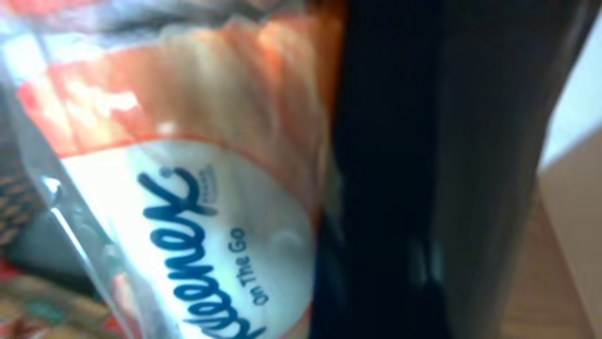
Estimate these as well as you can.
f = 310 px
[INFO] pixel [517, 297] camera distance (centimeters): 50.8
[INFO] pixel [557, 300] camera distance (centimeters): 50.8
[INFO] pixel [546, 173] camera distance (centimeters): 63.0
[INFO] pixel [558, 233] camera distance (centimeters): 57.9
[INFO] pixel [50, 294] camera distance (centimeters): 44.9
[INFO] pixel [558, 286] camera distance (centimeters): 52.1
